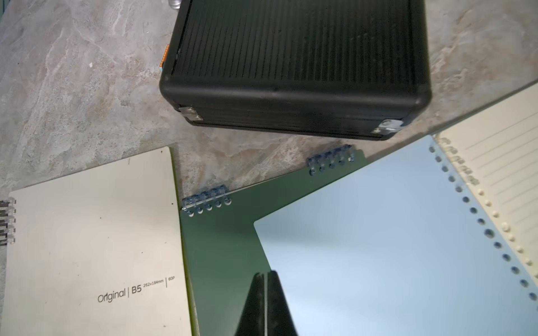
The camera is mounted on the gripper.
Query: how to center the jaws on the black case at pixel (299, 67)? left or right, up or down, how much
No need to be exact. Reply in plain English.
Result: Aiming the tool tip at the black case at pixel (299, 67) without moving forward requires 3 centimeters to the right and 9 centimeters up.
Query: Left or right of the claw is the blue cover at pixel (384, 256)? Reply in plain English.
Result: Compared with the jaws, the blue cover at pixel (384, 256) is off to the right.
Query: Does the beige notebook at pixel (96, 274) lie left or right of the jaws? Reply in plain English.
Result: To center on the beige notebook at pixel (96, 274), the arm must translate left.
Query: Looking down the gripper's axis, how far ahead of the tips is the dark green notebook at pixel (225, 256)? No need to be exact. Reply in plain English.
Result: To be level with the dark green notebook at pixel (225, 256), the gripper must still advance 6 centimeters.
